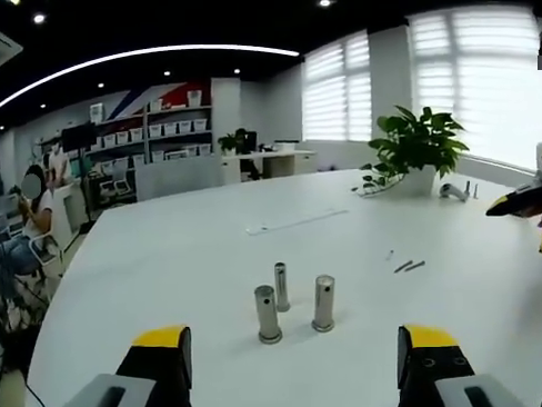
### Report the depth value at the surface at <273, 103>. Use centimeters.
about 514.1 centimeters

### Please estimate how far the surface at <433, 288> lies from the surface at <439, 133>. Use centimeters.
about 69.6 centimeters

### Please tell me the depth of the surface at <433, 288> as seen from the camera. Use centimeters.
about 26.6 centimeters

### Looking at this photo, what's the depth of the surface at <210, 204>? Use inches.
about 31.0 inches

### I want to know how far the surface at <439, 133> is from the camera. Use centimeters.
about 68.8 centimeters

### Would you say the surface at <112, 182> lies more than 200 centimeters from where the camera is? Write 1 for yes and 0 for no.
1

